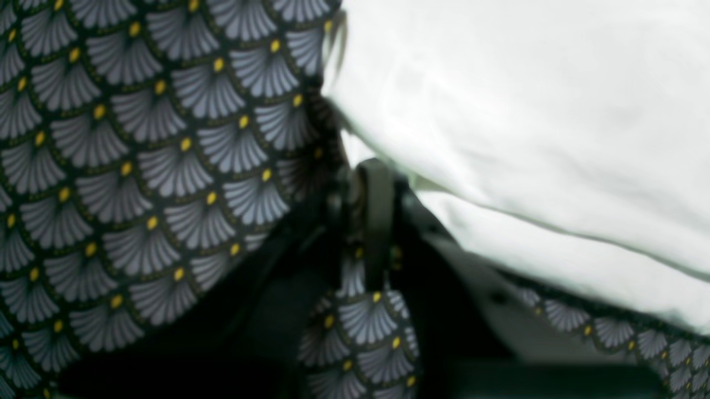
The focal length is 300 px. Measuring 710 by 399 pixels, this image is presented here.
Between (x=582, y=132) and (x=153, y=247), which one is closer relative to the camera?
(x=153, y=247)

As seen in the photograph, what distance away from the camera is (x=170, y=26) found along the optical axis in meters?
0.136

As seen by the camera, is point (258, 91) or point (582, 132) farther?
point (582, 132)

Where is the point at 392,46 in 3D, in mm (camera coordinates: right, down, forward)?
(16, -81, 156)

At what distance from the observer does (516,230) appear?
0.173 metres

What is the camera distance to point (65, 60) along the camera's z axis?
13.1 cm

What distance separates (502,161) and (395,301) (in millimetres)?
99

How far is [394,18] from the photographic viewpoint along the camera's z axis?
0.510ft

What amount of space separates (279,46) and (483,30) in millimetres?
110

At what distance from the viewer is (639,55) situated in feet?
0.596

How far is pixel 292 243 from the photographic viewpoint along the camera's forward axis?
0.078 m

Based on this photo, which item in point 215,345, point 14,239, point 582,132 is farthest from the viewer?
point 582,132

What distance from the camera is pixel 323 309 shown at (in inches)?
6.19

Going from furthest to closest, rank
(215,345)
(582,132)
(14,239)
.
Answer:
(582,132) → (14,239) → (215,345)

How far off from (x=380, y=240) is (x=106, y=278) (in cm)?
13.2

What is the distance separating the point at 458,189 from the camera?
0.537ft

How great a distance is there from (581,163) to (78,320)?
10.87 inches

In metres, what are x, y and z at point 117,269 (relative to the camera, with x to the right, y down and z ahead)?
(-0.113, 0.031, 0.139)

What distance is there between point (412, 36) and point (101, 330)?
8.26 inches

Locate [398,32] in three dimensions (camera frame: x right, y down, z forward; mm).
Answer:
(19, -88, 156)

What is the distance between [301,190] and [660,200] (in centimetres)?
22.9

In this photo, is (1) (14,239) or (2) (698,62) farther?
(2) (698,62)

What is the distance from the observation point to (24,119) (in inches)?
5.12
